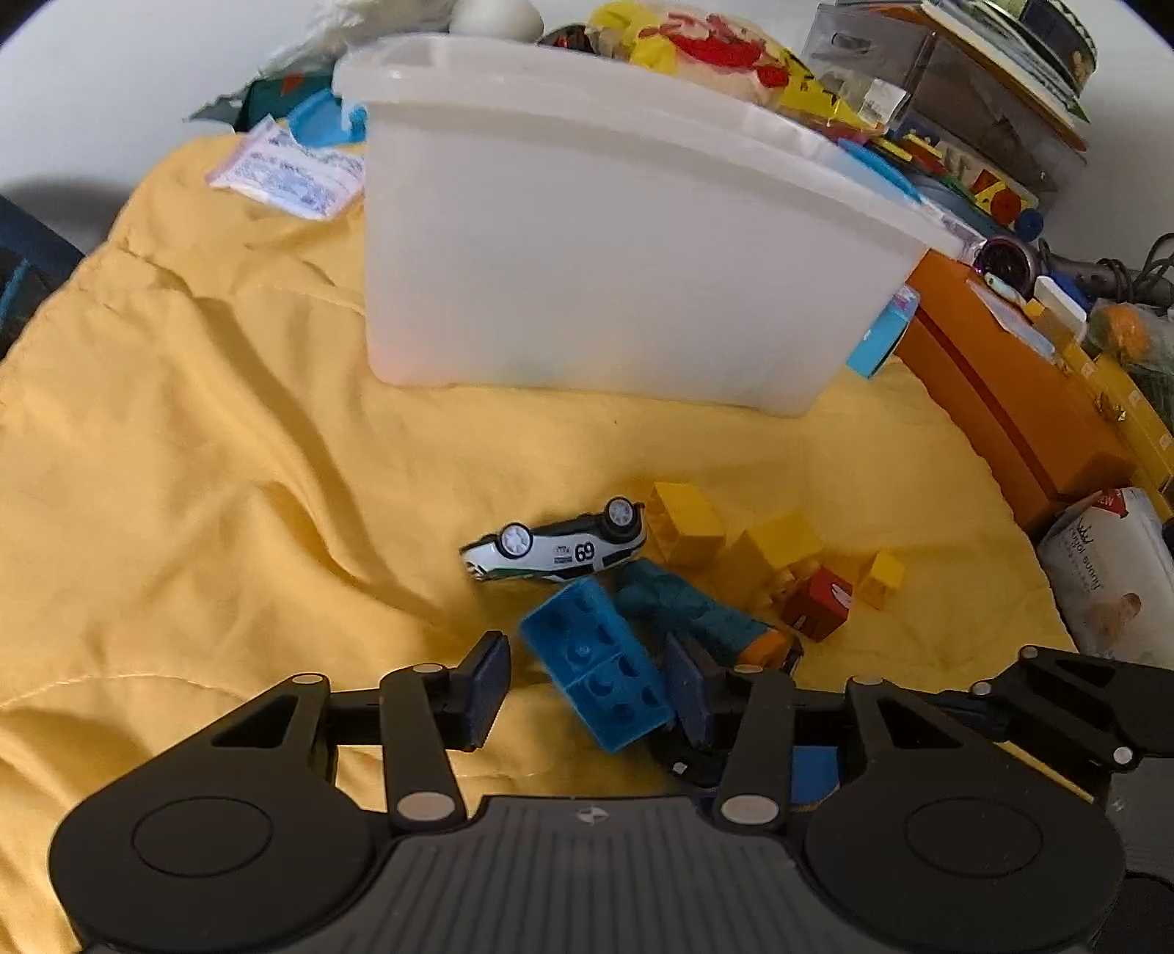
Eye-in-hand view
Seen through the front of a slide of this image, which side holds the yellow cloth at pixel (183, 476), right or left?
left
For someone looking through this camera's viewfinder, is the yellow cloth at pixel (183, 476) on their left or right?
left
